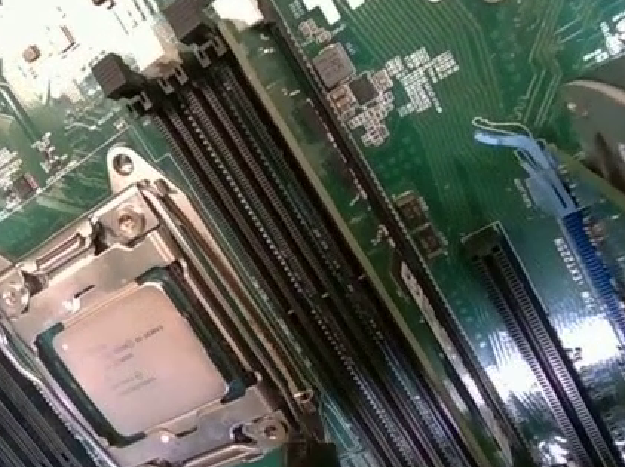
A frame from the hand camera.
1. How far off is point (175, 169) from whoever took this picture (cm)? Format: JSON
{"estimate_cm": 14.7}
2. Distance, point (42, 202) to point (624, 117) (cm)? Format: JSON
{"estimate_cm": 13.8}
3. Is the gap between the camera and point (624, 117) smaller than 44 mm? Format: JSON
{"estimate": false}
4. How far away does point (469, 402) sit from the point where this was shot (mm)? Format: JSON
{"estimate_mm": 151}
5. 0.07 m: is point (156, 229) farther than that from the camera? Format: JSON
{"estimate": true}
